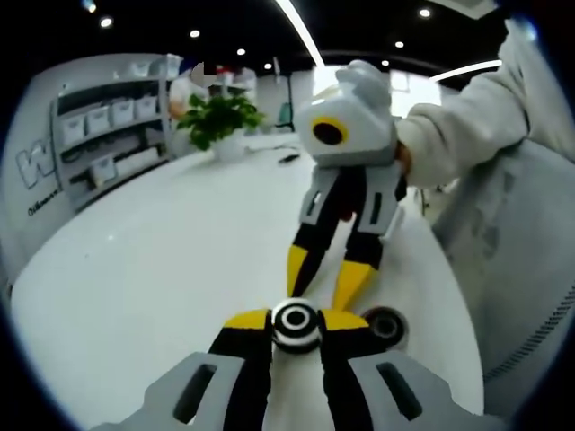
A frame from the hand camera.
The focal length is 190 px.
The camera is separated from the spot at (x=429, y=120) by 16.9 centimeters.
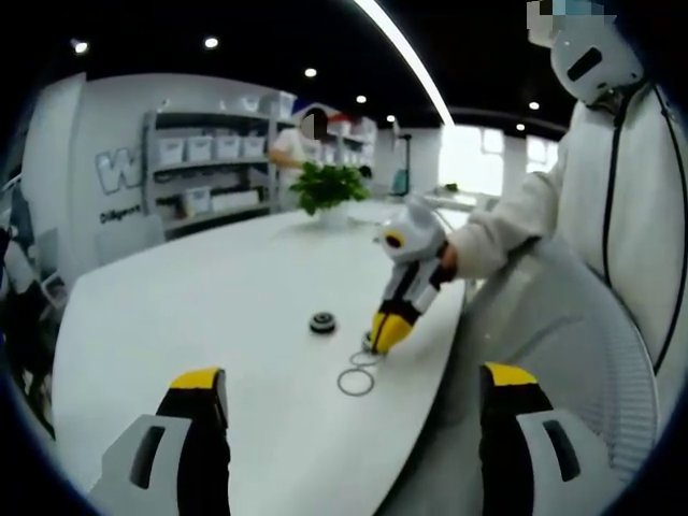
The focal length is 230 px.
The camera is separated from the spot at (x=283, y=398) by 22.2 centimeters.
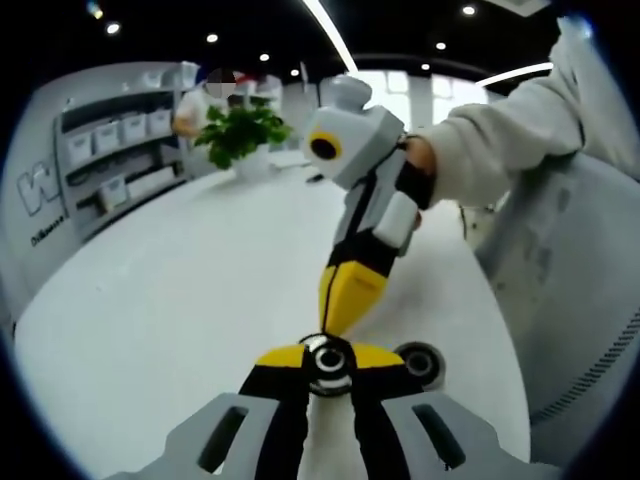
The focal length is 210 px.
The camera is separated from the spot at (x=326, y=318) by 13.5 centimeters.
